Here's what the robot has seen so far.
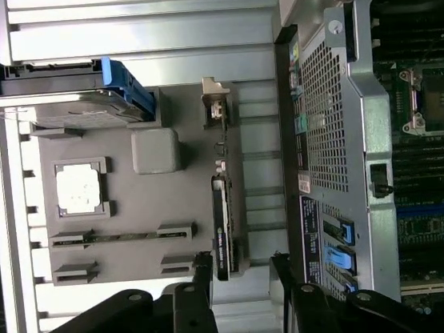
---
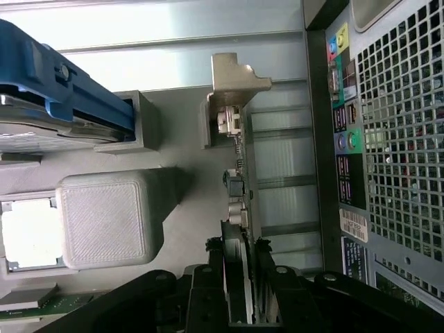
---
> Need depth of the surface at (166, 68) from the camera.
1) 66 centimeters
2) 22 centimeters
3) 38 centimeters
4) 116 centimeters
2
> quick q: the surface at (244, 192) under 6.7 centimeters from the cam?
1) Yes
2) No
2
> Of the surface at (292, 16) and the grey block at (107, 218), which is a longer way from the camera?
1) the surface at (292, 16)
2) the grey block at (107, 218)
1
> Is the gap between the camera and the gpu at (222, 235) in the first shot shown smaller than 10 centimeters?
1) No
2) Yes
1
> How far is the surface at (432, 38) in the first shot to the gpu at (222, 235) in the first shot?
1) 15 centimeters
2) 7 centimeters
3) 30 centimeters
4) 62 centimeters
3
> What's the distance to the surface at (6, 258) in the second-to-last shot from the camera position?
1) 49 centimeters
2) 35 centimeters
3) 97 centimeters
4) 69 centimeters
2
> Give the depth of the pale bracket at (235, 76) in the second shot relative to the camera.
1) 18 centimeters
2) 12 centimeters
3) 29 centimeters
2
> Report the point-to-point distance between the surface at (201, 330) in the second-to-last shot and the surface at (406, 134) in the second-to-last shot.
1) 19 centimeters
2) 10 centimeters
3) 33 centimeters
3
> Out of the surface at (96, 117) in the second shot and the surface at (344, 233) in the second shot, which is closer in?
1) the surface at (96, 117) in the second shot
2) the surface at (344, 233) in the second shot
1
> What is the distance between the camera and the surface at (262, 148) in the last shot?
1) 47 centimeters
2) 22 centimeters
2
